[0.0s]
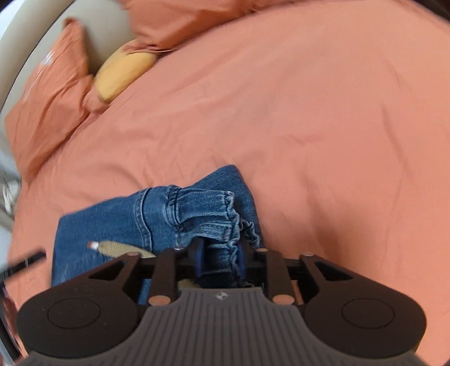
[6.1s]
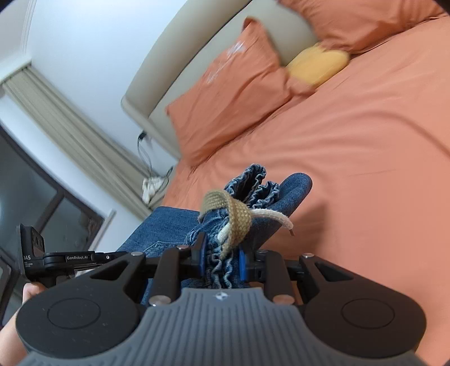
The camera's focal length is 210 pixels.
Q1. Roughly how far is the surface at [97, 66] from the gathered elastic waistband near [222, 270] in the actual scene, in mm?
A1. 1637mm

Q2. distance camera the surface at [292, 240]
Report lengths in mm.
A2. 310mm

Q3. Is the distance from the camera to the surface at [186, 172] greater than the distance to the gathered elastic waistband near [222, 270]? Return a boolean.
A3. true

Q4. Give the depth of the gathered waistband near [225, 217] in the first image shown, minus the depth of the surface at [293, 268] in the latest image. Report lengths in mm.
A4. 55mm

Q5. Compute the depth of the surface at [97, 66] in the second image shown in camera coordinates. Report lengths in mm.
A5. 1089mm

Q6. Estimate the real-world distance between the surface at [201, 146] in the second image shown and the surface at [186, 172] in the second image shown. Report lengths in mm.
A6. 250mm

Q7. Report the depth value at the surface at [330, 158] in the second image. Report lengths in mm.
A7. 345mm

